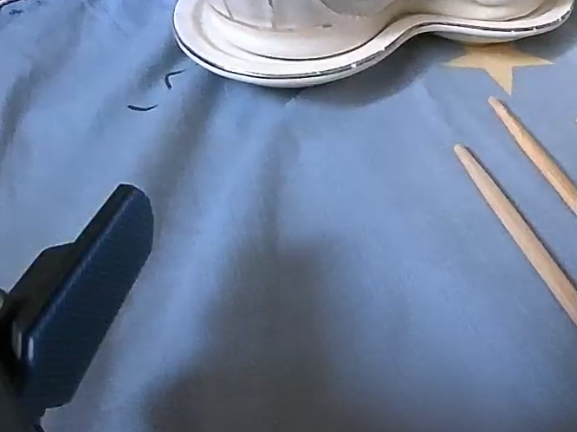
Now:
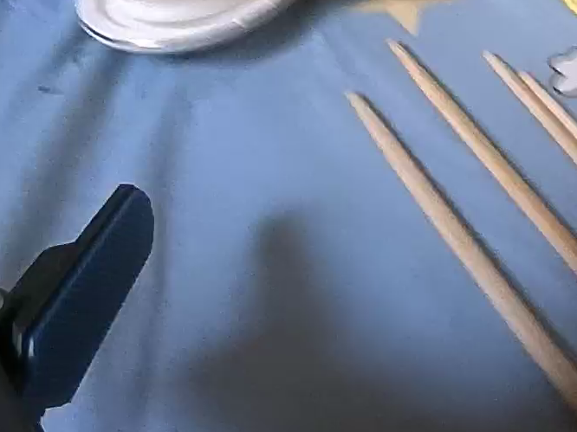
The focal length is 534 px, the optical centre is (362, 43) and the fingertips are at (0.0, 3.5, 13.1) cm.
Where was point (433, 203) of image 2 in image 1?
[543, 261]
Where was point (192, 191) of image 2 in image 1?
[297, 230]
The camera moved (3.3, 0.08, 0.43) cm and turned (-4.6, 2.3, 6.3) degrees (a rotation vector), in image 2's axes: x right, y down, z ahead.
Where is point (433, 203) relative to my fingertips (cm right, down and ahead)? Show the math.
Match in image 1: (543, 261)
Lens distortion: too large to triangulate
Depth ~ 14.8 cm
Right of the camera ~ 2.1 cm
Down from the camera ~ 4.6 cm
From the fingertips = (right, down, depth) - fingertips = (2.1, 4.6, 14.8) - (0.0, 3.5, 13.1) = (2.1, 1.1, 1.7) cm
Between the fingers? maybe
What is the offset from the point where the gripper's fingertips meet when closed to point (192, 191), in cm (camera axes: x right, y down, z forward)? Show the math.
Match in image 1: (297, 230)
Lens distortion: too large to triangulate
Depth ~ 15.3 cm
Right of the camera ~ -5.2 cm
Down from the camera ~ 4.5 cm
From the fingertips = (right, down, depth) - fingertips = (-5.2, 4.5, 15.3) - (0.0, 3.5, 13.1) = (-5.2, 1.0, 2.2) cm
Between the fingers? no
